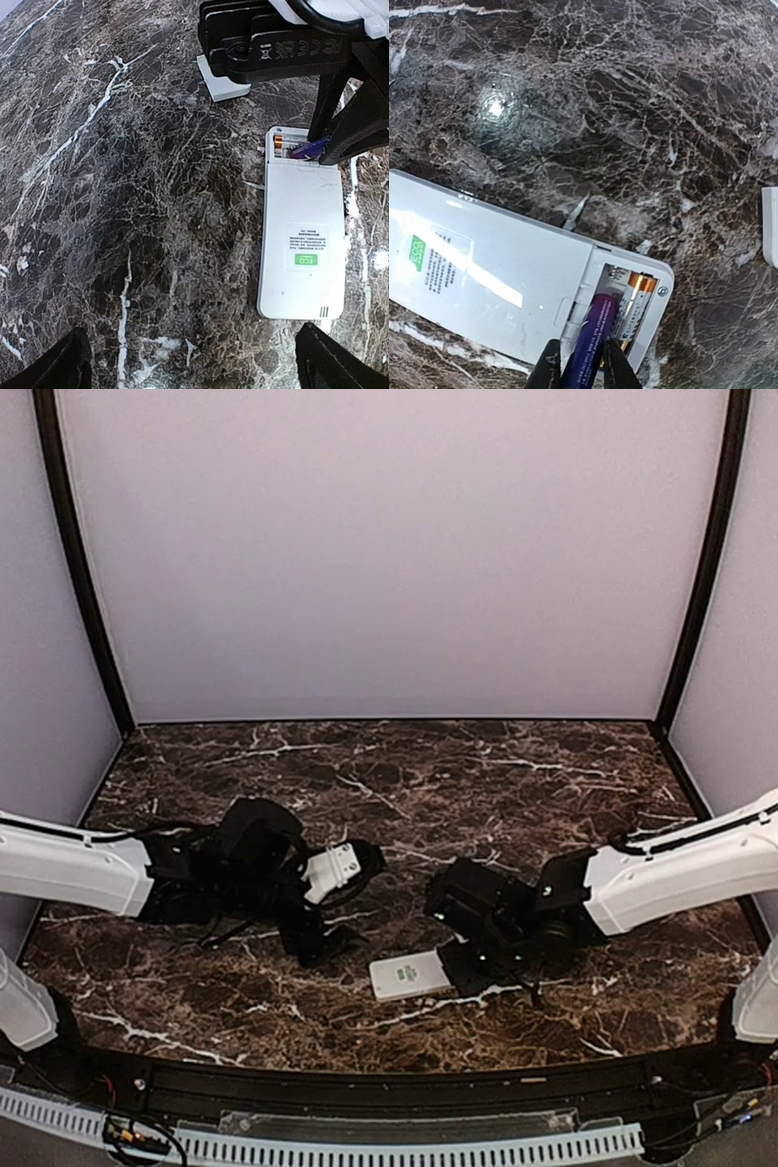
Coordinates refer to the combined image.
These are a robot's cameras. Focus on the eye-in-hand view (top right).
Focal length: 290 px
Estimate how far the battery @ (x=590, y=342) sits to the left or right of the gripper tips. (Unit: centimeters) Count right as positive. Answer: 0.3
